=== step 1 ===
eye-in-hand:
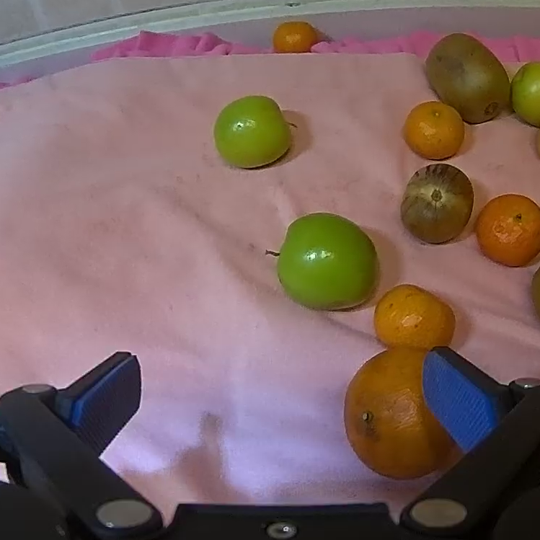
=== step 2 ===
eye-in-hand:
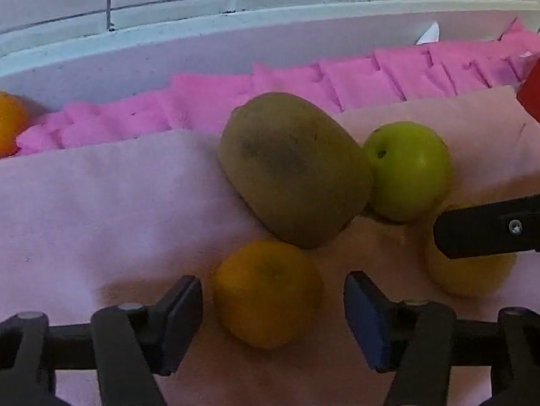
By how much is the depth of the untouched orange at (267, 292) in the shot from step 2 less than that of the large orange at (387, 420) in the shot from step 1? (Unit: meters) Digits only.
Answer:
0.054
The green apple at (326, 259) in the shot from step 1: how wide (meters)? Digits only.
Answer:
0.052
